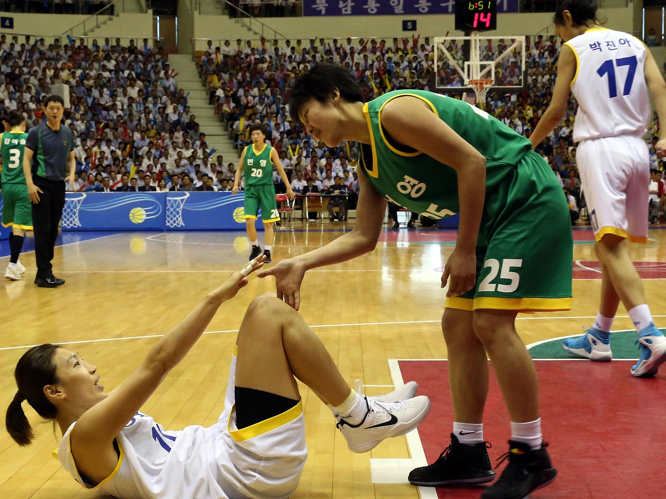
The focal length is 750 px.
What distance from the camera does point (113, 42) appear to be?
983 inches

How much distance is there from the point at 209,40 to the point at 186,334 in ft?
81.0

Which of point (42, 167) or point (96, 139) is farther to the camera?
point (96, 139)

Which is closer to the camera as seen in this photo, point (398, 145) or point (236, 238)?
point (398, 145)

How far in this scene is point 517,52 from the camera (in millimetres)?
18199

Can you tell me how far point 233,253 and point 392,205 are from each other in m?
7.72

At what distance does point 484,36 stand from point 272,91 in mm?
7355

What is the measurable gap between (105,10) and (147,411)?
81.4 ft

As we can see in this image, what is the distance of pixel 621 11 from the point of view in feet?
81.7

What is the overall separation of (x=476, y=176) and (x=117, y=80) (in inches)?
894

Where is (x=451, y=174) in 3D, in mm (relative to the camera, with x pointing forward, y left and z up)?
(2362, -368, 233)

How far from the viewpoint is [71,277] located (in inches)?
336

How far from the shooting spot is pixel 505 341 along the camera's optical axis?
7.63ft

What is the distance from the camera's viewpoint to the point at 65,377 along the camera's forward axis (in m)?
2.21

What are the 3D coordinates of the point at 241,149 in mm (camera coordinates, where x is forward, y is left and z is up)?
(21530, 2629, 2861)

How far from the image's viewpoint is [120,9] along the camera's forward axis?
25616mm

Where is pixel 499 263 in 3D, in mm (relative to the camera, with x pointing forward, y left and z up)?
(2332, -510, -42)

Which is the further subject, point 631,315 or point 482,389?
point 631,315

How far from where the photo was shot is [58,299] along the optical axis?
22.5 ft

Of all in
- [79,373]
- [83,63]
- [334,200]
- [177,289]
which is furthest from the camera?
[83,63]

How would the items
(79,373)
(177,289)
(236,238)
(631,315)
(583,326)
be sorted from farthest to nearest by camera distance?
1. (236,238)
2. (177,289)
3. (583,326)
4. (631,315)
5. (79,373)

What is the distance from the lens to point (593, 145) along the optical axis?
4048mm

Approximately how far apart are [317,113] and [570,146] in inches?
795
